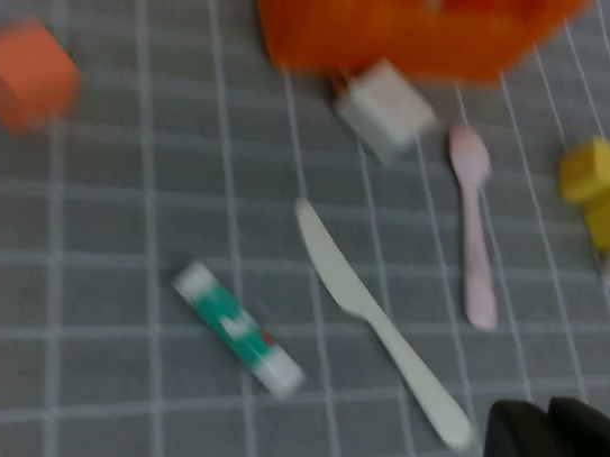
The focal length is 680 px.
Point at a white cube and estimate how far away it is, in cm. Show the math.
Location: (380, 103)
Endpoints: (355, 79), (412, 141)
Size in the image = √((412 - 355)² + (141 - 79)²) = 84 px
Actual size ≈ 5.6 cm
Depth = focal length · actual size / size in the image = 680 · 5.6 / 84 = 45.3 cm
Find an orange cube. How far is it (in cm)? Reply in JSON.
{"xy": [25, 78], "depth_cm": 33.5}
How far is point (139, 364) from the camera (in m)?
0.343
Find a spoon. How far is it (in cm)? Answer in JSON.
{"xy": [466, 148], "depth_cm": 51.0}
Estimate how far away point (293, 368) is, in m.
0.367
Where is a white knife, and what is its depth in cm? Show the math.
Location: (342, 283)
Endpoints: (297, 219), (467, 447)
Size in the image = √((467 - 297)² + (447 - 219)²) = 284 px
Actual size ≈ 17.1 cm
Depth = focal length · actual size / size in the image = 680 · 17.1 / 284 = 40.9 cm
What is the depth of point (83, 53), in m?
0.402
